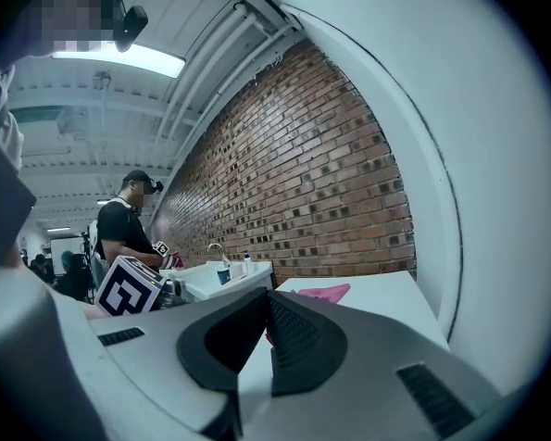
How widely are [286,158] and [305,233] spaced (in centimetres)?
48.4

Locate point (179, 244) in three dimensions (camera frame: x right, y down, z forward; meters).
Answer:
(-1.843, 0.453, 2.336)

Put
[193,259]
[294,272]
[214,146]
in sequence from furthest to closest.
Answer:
[193,259] → [214,146] → [294,272]

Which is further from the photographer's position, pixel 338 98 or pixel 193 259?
pixel 193 259

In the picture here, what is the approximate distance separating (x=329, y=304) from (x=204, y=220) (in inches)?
68.54

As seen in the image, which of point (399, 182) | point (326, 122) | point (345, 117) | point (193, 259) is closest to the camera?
point (399, 182)

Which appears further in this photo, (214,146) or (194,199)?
(194,199)

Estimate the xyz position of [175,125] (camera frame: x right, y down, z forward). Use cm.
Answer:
(-128.0, -123.4, 136.1)

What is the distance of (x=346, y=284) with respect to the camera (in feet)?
1.68

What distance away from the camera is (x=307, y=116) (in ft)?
2.41

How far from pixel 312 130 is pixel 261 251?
878mm

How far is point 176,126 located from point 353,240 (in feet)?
7.40

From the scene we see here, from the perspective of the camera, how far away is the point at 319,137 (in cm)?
71.3

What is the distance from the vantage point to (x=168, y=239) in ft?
9.65

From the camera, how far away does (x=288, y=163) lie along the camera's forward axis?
0.84m

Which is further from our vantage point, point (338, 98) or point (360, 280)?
point (338, 98)

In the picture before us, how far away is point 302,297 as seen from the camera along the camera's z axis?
0.303 ft

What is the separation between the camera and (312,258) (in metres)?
0.79

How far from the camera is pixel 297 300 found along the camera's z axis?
0.286 feet

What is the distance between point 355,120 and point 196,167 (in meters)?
1.83

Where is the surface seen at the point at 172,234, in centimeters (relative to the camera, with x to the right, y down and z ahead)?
(-221.3, 30.8, 259.3)

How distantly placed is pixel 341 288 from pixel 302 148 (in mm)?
759

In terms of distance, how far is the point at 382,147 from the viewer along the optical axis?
53.0 cm
